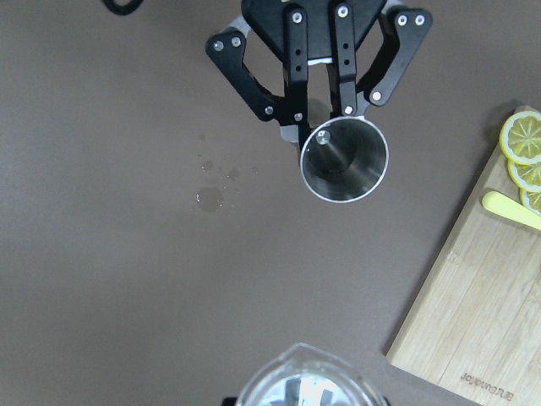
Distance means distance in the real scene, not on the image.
How far does the point at x=292, y=41 sit from the point at x=166, y=255? -> about 308 millimeters
What's the z-distance of the point at x=292, y=41 from the camera? -> about 209 millimeters
Tell me how far into the scene the point at x=166, y=255 sits, measured from the camera. -> about 446 millimeters
Checking: how far is the point at x=311, y=340 from my camera right now? -> about 462 millimeters
Does the point at x=163, y=293 sit beyond the 600 millimeters mark from the camera? Yes or no? -> no
depth from camera for the point at x=494, y=332 -> about 450 millimeters
